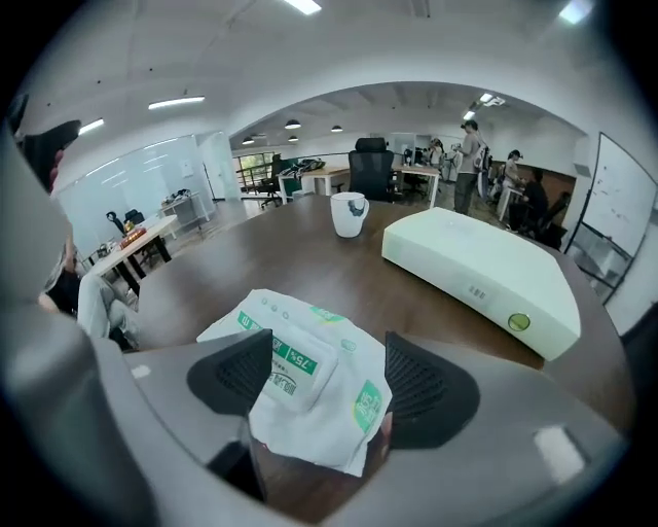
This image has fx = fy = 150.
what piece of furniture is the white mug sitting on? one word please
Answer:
table
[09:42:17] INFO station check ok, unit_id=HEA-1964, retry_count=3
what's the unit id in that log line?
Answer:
HEA-1964
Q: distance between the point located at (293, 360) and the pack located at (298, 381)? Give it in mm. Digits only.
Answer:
19
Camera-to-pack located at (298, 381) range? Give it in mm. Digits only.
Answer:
107
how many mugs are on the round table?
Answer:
just one
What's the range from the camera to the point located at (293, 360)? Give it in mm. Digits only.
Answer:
121
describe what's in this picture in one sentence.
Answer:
a gripper reaches toward a white and green wipes packet on a dark round wooden table, with a white box and a mug nearby and people in an office behind.
